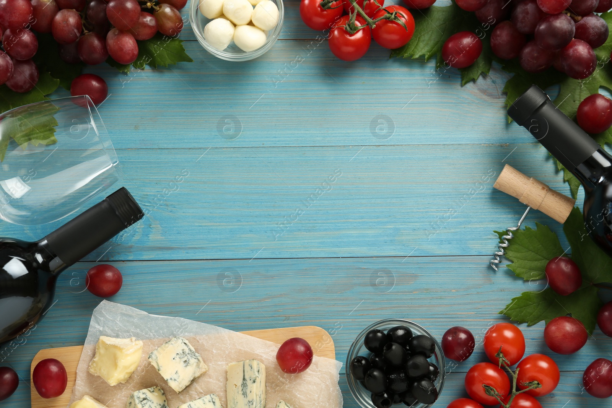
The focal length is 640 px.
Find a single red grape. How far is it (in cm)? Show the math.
Pixel: (565, 335)
Endpoints: (544, 333), (588, 336)
Span in the image = √((588 − 544)² + (336 − 333)²) = 44 px
Actual span ≈ 3.1 cm
Depth = focal length × actual span ÷ span in the image = 640 × 3.1 ÷ 44 = 45.1 cm
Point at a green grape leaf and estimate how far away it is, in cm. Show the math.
Pixel: (555, 307)
Endpoints: (499, 312), (602, 304)
Span in the image = √((602 − 499)² + (312 − 304)²) = 103 px
Actual span ≈ 7.5 cm
Depth = focal length × actual span ÷ span in the image = 640 × 7.5 ÷ 103 = 46.6 cm
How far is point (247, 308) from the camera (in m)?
0.460
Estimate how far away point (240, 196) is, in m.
0.468
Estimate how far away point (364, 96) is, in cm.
47.7
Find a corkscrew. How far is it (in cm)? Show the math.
Pixel: (532, 201)
Endpoints: (489, 264), (544, 184)
Span in the image = √((544 − 489)² + (264 − 184)²) = 97 px
Actual span ≈ 7.0 cm
Depth = focal length × actual span ÷ span in the image = 640 × 7.0 ÷ 97 = 46.2 cm
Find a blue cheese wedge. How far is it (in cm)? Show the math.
Pixel: (177, 363)
Endpoints: (158, 348), (197, 377)
Span in the image = √((197 − 158)² + (377 − 348)²) = 49 px
Actual span ≈ 3.3 cm
Depth = focal length × actual span ÷ span in the image = 640 × 3.3 ÷ 49 = 43.1 cm
